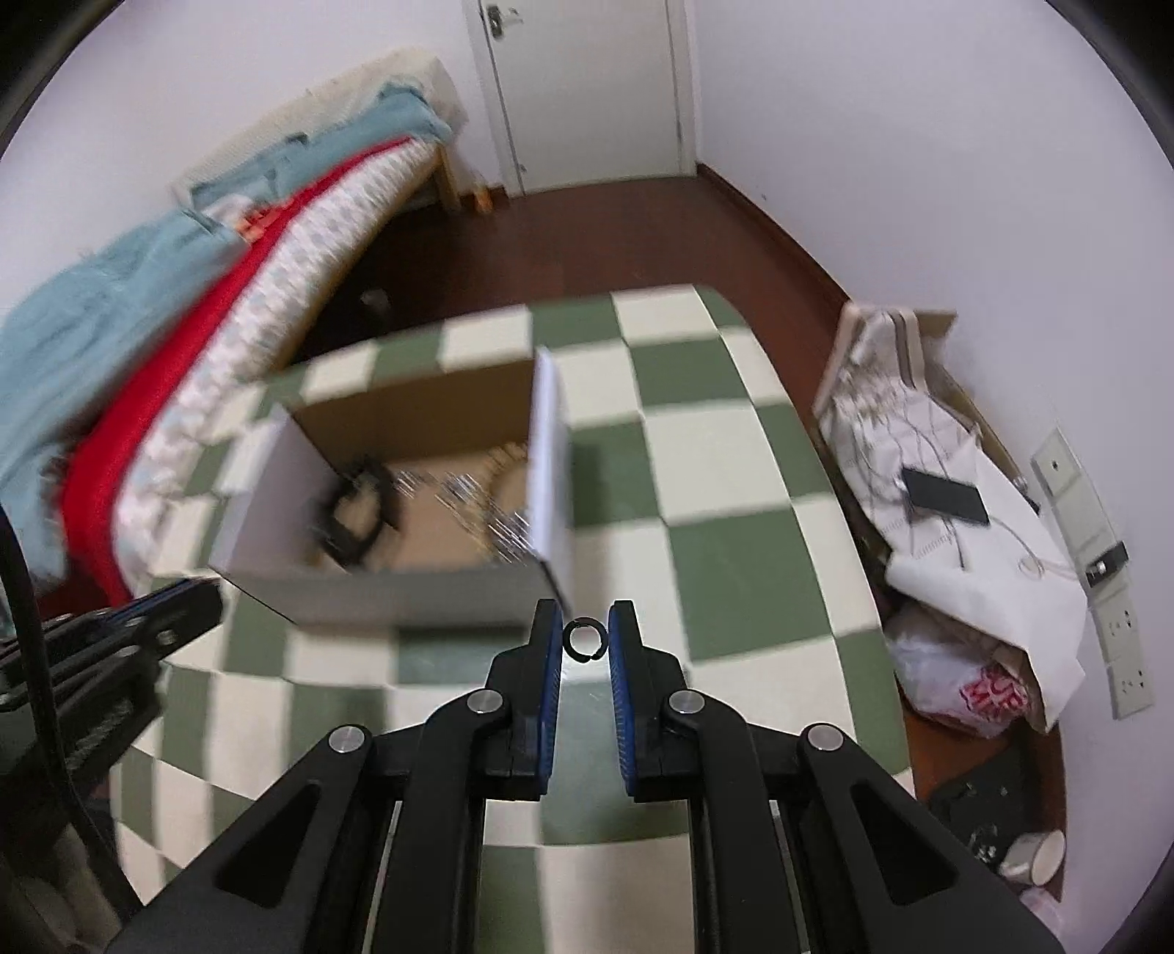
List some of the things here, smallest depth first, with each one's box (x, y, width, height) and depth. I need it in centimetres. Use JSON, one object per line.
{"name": "white cardboard box", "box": [209, 349, 363, 278], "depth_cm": 21.7}
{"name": "black bracelet", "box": [313, 456, 86, 112], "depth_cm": 23.7}
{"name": "black smartphone", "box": [901, 467, 89, 58], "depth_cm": 47.9}

